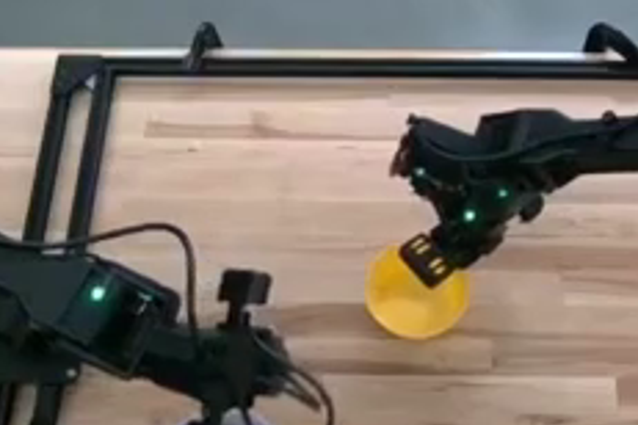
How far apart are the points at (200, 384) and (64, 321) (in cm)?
11.6
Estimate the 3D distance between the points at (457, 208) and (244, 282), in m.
0.247
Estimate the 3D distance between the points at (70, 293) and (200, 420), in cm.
19.9
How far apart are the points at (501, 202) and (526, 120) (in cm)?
10.6
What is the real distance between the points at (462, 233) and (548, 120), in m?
0.190
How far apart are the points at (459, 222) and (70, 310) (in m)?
0.420
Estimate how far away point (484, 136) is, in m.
0.869
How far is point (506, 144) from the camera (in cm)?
82.8
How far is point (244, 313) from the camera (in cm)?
84.8
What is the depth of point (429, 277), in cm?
92.7
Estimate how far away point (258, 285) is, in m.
0.838
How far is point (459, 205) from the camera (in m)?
0.946
